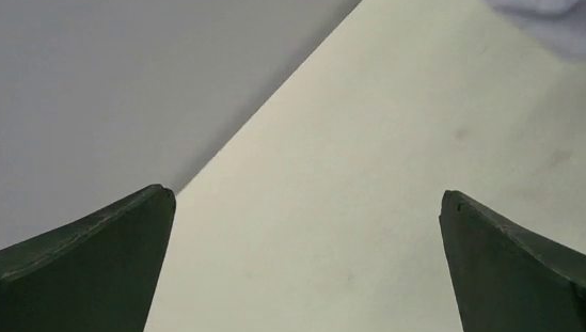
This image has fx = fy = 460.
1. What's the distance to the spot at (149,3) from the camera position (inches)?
~20.2 in.
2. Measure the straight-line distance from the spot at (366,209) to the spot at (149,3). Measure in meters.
~0.331 m.
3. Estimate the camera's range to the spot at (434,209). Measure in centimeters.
~46.8 cm.
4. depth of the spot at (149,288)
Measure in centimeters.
~13.5 cm.
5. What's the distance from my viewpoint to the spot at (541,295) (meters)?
~0.078 m.
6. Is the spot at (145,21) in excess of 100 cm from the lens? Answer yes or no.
No.
